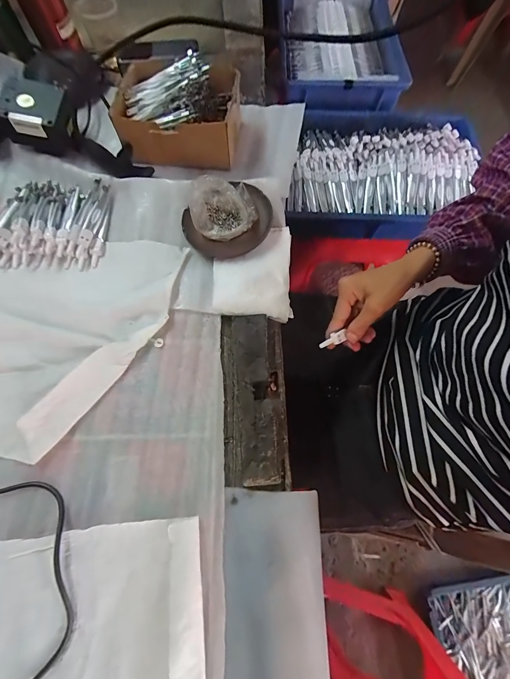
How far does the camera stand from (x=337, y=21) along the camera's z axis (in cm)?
85.7

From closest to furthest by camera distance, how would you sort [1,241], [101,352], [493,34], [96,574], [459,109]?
[96,574]
[101,352]
[1,241]
[493,34]
[459,109]

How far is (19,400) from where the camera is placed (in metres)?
0.329

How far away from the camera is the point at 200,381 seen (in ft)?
1.137

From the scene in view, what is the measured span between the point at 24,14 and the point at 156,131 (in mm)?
411

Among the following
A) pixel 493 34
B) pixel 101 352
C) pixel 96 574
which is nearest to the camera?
pixel 96 574

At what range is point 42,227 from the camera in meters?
0.386

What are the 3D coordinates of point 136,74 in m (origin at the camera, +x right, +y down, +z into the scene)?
(-0.163, -0.364, 0.429)

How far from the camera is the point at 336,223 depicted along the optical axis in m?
0.568

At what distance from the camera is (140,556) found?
27.8 centimetres

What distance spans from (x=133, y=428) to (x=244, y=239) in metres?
0.262

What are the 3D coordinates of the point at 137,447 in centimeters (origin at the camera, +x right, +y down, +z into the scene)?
(-12.0, 11.0, 31.9)

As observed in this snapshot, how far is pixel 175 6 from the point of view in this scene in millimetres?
557

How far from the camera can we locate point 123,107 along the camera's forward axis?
421mm

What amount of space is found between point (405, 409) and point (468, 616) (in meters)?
0.728

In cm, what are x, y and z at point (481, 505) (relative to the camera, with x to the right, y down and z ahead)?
(24.1, 17.7, 33.2)

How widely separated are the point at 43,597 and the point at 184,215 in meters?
0.419

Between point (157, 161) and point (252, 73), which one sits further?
point (252, 73)

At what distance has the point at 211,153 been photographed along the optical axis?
45.4 cm

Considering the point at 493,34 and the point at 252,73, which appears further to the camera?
the point at 493,34

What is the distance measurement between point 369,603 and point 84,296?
0.830m

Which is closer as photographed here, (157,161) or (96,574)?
(96,574)

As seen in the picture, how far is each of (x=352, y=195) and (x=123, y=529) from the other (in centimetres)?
62.0
